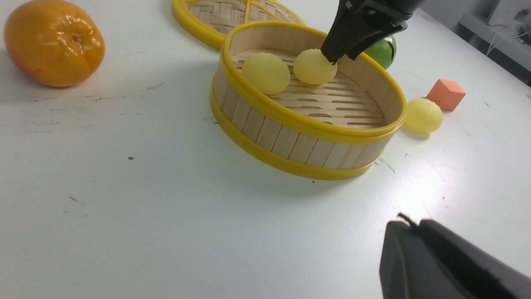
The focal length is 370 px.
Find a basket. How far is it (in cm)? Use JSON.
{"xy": [317, 130], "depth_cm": 34.6}
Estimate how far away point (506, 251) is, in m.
0.405
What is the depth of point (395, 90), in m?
0.449
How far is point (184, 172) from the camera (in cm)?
34.1
